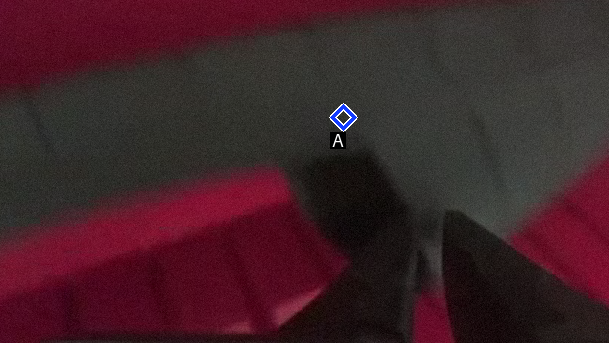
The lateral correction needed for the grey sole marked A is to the left.
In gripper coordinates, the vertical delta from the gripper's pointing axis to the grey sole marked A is 0.02 m up.
